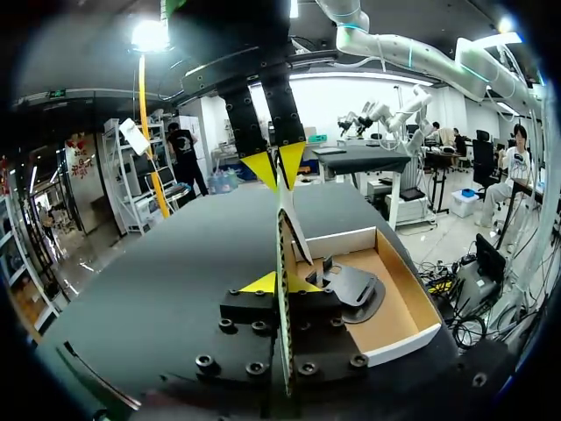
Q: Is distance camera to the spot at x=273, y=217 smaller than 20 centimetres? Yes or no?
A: no
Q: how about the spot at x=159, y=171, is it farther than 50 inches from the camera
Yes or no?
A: yes
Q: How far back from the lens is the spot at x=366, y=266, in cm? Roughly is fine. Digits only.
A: 23
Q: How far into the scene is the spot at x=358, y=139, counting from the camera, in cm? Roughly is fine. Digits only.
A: 400
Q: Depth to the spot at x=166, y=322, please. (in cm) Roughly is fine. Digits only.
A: 18
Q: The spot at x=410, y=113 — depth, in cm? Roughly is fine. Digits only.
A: 101
